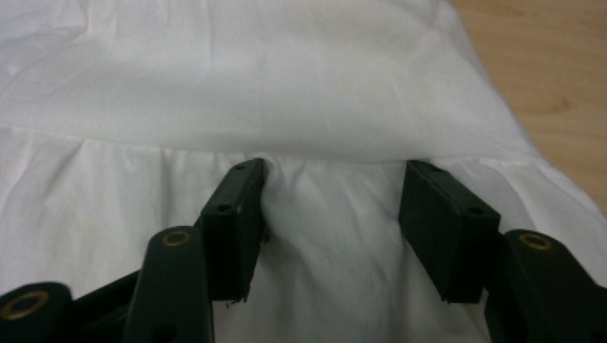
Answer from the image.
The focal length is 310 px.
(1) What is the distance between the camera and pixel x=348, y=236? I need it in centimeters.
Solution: 9.4
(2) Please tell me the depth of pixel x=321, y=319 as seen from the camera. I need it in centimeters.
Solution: 8.5
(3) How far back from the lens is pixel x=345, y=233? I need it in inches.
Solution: 3.7
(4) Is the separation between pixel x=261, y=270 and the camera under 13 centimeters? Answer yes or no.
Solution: yes
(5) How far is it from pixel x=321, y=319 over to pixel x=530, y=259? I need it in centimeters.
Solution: 5.2
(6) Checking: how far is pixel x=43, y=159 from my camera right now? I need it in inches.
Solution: 4.3
